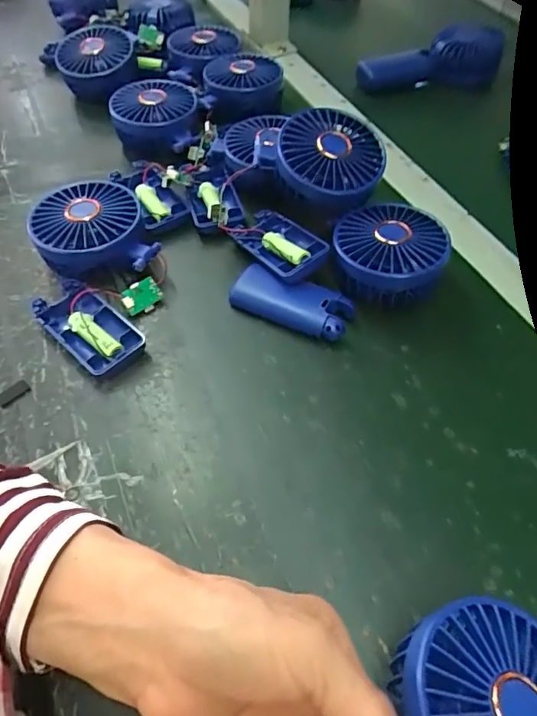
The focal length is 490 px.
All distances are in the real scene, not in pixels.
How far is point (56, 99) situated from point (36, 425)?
1.450 ft

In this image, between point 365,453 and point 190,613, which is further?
point 365,453

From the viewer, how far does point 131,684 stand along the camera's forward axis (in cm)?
18.6

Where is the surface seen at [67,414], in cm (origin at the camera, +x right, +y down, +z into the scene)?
(-13.8, 3.9, 33.5)

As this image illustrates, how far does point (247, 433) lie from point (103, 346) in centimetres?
12.1

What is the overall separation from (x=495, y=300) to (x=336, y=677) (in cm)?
31.3

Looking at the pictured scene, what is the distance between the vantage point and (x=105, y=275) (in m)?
0.406

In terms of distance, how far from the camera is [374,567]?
11.00 inches

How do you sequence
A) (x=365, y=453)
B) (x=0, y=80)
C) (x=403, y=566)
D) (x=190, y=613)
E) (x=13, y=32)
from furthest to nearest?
(x=13, y=32) → (x=0, y=80) → (x=365, y=453) → (x=403, y=566) → (x=190, y=613)

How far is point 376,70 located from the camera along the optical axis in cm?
61.7

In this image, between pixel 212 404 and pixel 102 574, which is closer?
pixel 102 574

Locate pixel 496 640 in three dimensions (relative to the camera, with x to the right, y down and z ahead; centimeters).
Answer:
(10.2, 12.6, 21.8)

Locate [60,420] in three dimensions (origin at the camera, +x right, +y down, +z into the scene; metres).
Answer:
(-0.141, 0.042, 0.333)

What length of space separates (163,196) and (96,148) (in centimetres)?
12.5

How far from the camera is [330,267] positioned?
0.396 metres

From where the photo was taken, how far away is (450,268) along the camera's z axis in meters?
0.390

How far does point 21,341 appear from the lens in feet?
1.225

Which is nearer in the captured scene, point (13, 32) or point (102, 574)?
point (102, 574)

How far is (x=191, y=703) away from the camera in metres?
0.184

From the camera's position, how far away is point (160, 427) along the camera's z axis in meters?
0.331

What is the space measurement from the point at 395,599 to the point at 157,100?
0.486 m

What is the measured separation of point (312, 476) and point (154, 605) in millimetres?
140

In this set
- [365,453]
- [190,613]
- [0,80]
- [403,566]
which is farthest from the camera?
[0,80]
